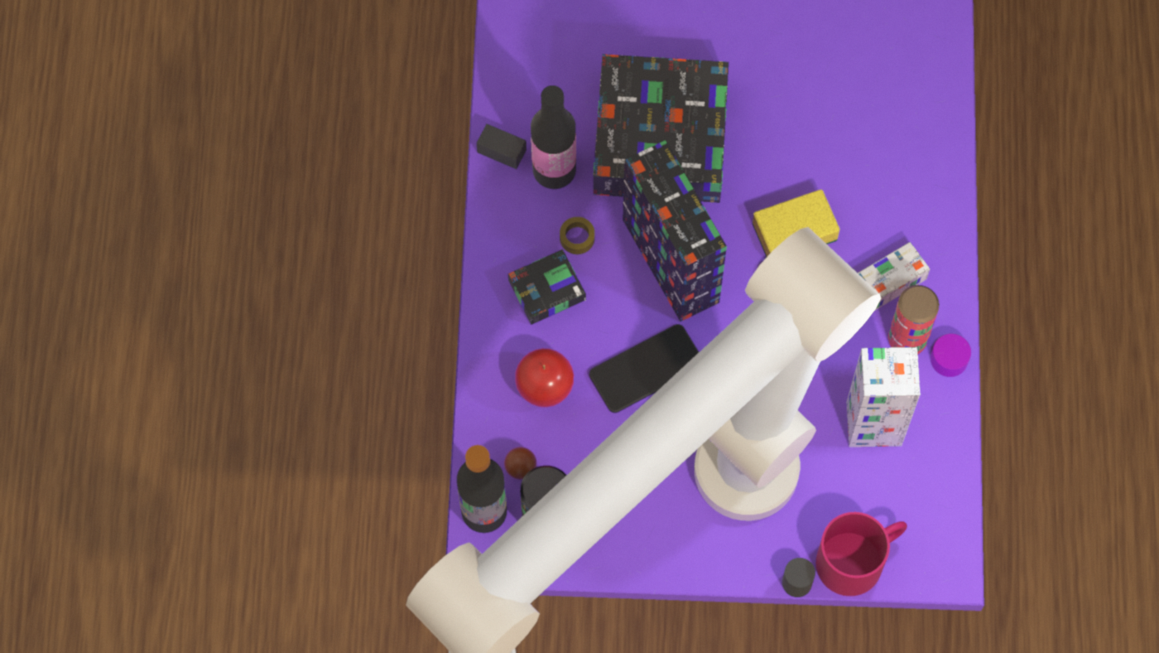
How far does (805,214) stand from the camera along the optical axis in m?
3.56

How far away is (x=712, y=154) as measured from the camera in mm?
3558

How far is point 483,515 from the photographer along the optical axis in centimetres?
336.5

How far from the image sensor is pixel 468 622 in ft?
9.76

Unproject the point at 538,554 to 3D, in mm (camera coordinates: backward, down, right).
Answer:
(-2982, 258, -46)

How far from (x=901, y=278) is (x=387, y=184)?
4.424 ft

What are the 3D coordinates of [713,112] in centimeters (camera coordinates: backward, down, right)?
(-358.0, -29.0, 18.1)

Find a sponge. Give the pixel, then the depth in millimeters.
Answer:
[794,219], 3552 millimeters

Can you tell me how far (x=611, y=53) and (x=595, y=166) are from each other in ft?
0.70

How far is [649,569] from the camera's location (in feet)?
11.22

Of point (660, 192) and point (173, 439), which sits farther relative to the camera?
point (173, 439)

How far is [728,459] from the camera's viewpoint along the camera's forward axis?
3337 millimetres

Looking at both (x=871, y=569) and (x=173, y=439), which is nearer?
(x=871, y=569)

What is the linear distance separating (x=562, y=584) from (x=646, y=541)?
0.12 metres

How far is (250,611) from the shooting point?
4.34 m

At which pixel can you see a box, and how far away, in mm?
[501, 146], 3597 mm

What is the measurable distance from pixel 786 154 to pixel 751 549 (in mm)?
564

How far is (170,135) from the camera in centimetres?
464.9

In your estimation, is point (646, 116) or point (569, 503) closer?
point (569, 503)
